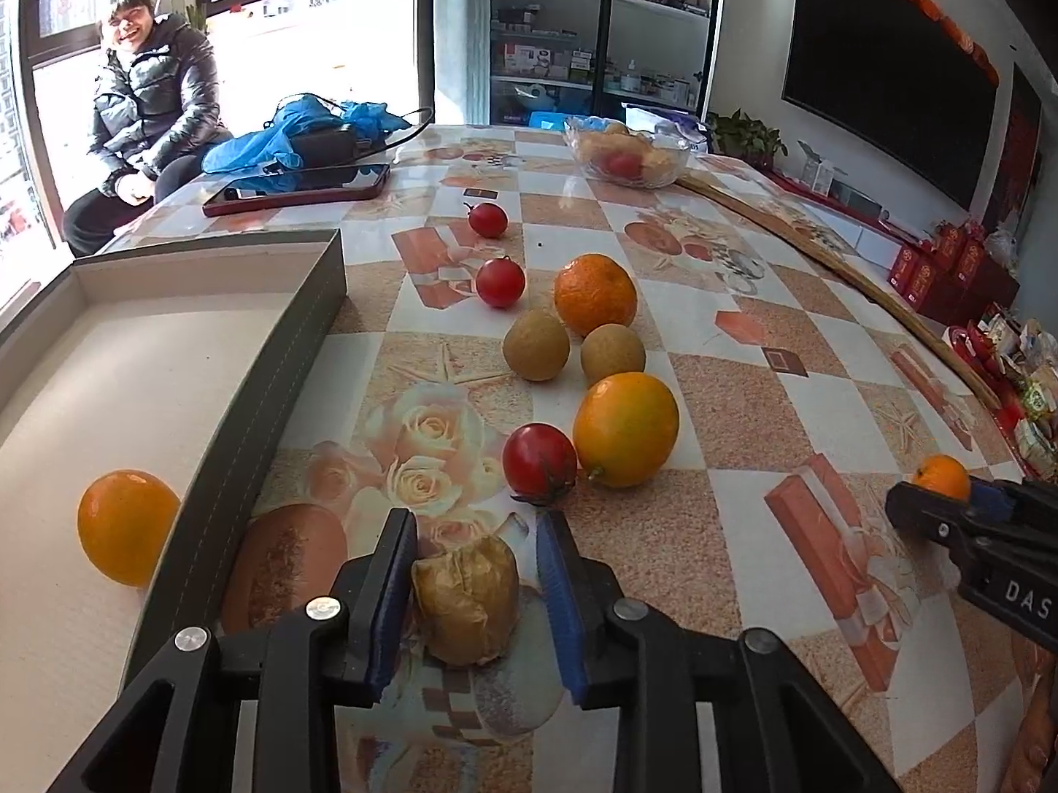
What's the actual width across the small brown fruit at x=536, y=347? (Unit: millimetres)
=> 25
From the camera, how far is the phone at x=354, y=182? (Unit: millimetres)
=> 319
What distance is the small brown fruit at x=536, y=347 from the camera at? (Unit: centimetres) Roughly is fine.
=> 16
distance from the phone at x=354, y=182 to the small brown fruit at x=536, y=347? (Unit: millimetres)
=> 256
